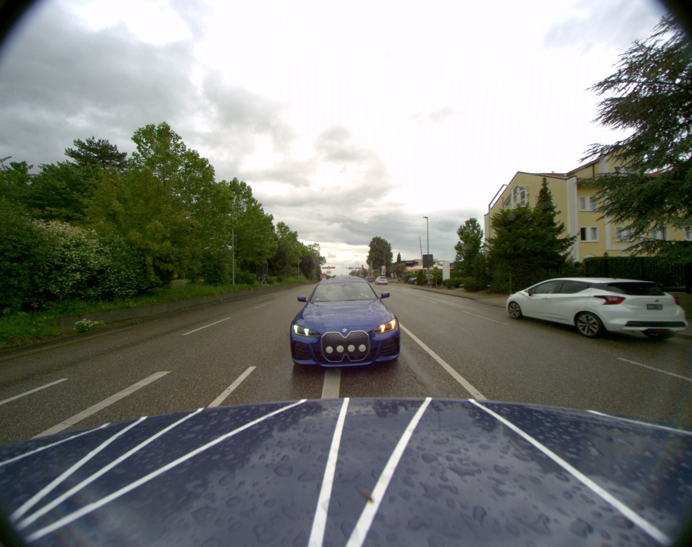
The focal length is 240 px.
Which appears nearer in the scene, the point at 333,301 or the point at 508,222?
the point at 333,301

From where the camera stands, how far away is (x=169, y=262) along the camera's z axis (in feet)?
37.6

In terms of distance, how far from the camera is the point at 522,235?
15.0m

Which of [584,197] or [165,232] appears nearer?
[165,232]

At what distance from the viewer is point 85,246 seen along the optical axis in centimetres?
900

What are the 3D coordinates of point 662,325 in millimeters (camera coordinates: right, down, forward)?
(5732, 887, 4422)

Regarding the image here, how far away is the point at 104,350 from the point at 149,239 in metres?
6.82

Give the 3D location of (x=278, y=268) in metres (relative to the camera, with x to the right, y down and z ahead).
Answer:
(-10.51, -1.20, 37.09)

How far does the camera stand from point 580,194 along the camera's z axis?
81.5ft

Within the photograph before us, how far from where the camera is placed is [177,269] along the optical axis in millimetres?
12162

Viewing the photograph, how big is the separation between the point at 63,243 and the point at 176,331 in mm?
4782

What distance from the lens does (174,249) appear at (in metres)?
12.1

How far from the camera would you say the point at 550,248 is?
15.1 meters

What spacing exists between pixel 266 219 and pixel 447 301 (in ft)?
65.2

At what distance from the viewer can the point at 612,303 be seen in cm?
520

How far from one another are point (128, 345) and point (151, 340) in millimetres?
591

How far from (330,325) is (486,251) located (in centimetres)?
1653

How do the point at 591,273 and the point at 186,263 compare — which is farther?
the point at 591,273

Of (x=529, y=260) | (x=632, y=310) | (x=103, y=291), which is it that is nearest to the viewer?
(x=632, y=310)

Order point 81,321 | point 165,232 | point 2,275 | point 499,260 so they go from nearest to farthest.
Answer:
point 2,275
point 81,321
point 165,232
point 499,260

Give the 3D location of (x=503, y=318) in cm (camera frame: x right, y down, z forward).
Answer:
(600, 161, 931)

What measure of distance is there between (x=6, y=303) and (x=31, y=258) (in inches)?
54.3

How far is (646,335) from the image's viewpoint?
14.9 ft
